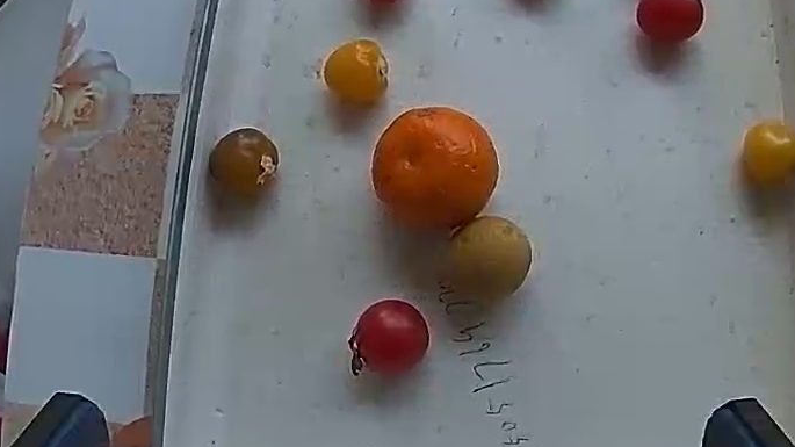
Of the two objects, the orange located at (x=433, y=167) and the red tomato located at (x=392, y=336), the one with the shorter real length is the red tomato.
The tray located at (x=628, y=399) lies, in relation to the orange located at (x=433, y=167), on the right side of it in the image.
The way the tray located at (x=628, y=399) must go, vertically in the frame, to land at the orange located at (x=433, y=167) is up.
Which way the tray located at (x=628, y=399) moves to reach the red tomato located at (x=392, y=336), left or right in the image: left.
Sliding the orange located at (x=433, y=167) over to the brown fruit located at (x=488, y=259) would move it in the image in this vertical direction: down.
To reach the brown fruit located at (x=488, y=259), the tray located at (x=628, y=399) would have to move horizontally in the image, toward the left.
